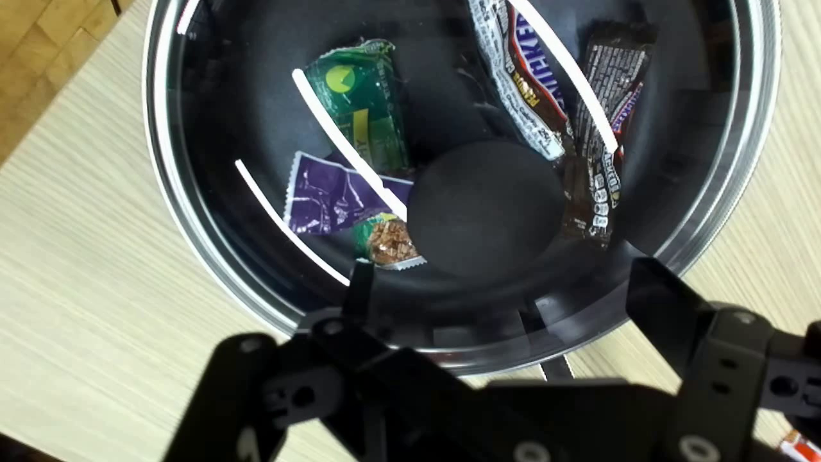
Input: Tell me the distance between the lid at (x=326, y=127) and the purple wrapper at (x=331, y=199). (Unit: inches)
Output: 2 inches.
Input: how wide would u say the purple wrapper is
(Unit: inches)
Output: 2 inches.
